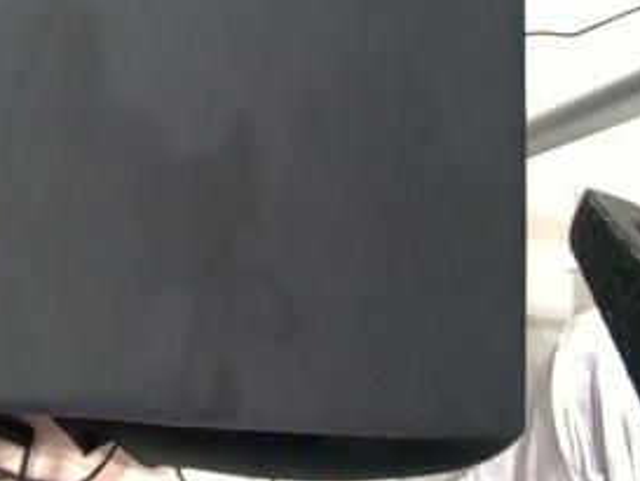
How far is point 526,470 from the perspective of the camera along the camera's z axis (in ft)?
3.09

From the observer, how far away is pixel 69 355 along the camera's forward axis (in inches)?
11.07

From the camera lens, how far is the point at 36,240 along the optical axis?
0.28m

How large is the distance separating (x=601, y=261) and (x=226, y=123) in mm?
225

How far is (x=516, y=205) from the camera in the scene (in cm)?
38.1

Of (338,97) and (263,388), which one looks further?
(338,97)

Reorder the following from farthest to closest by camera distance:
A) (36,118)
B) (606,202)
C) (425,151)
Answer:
(425,151), (36,118), (606,202)

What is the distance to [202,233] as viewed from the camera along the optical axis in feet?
1.03

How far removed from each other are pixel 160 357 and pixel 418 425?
12.0 centimetres

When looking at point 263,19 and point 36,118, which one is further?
point 263,19

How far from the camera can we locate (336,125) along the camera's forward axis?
347 mm

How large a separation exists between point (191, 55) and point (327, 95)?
64 mm

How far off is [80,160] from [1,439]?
30.73 inches

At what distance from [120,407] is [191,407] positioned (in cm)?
2.8

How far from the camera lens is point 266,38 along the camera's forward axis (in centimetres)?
33.8

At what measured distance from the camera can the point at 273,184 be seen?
12.98 inches

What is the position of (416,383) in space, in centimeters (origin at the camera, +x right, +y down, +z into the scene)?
(4.1, 6.3, 34.5)

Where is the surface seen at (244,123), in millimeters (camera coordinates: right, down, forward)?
(-33, -51, 328)

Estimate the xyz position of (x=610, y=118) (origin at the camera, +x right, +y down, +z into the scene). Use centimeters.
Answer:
(31.5, -13.5, 89.4)

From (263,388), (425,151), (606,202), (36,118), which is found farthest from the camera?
(425,151)

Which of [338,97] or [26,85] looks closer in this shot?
[26,85]

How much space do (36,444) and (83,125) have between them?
79.1cm

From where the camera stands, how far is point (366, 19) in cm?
36.2
